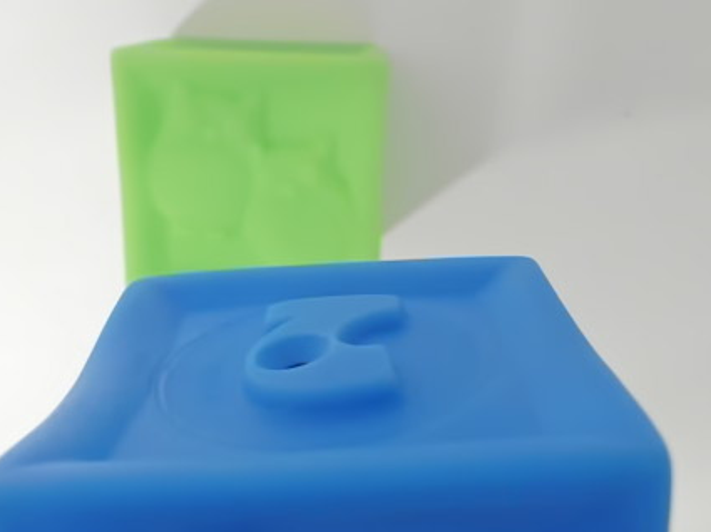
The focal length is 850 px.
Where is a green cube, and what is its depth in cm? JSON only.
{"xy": [250, 141], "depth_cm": 17.3}
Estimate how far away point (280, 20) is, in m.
0.214
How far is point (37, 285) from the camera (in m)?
0.235
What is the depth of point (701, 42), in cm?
21.5
